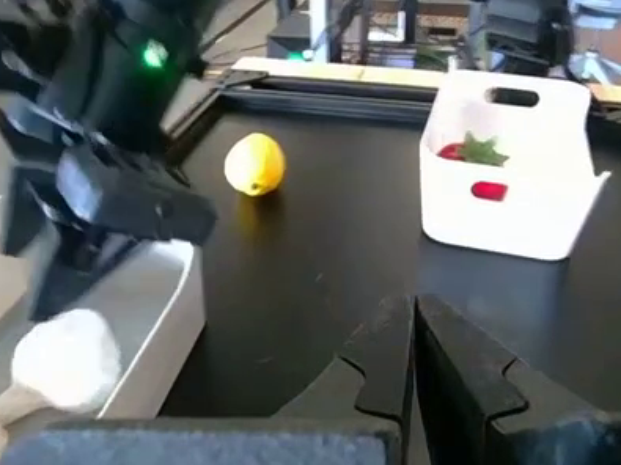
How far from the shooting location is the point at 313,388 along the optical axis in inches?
2.59

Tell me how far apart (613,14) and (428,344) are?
305.2 cm

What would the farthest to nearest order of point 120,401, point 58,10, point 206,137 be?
point 206,137 → point 120,401 → point 58,10

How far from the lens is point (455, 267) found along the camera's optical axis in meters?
0.39

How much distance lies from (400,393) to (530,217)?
33.9 centimetres

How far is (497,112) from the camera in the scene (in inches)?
19.27

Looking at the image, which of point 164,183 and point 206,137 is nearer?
point 164,183

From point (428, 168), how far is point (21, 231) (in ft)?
0.85

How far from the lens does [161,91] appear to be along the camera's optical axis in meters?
0.25

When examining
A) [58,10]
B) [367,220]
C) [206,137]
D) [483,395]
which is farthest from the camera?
[206,137]

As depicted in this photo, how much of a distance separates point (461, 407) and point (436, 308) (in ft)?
0.09

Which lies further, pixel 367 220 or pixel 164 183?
pixel 367 220

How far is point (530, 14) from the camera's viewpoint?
47.4 cm

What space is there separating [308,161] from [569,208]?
0.27m

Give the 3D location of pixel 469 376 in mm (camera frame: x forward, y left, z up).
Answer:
(66, -21, -19)

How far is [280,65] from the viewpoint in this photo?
0.74 m

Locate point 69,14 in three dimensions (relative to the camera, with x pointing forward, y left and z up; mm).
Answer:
(232, 103, 94)

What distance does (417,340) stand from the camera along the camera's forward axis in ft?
0.28

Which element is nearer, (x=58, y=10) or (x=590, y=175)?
(x=58, y=10)

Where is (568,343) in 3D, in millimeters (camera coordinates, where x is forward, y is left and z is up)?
(320, -171, -74)

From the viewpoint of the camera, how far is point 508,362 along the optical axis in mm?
70

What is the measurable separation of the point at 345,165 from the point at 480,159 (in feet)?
0.55

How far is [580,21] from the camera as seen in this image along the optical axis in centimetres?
254.7
